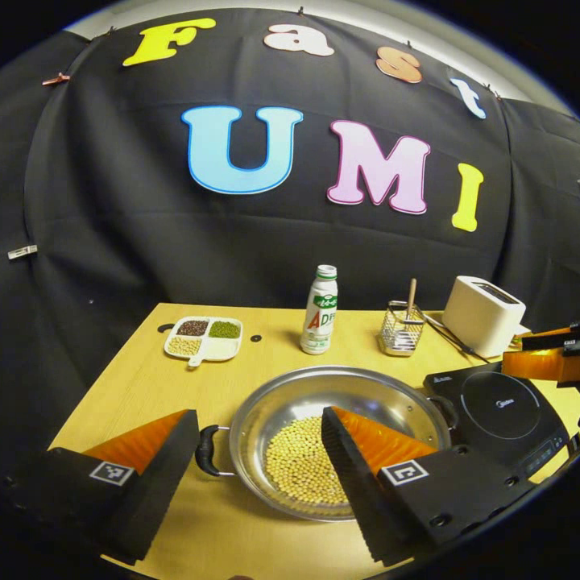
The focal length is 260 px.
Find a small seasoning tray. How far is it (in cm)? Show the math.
Position in the image: (215, 347)
Endpoints: (165, 342), (241, 342)
Apparent size = 241 - 165 = 76 px
Real size ≈ 16.4 cm
Distance from the camera = focal length * real size / apparent size = 260 * 16.4 / 76 = 56.1 cm
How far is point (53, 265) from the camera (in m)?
0.62
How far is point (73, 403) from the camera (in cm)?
58.7
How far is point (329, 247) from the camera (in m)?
0.75
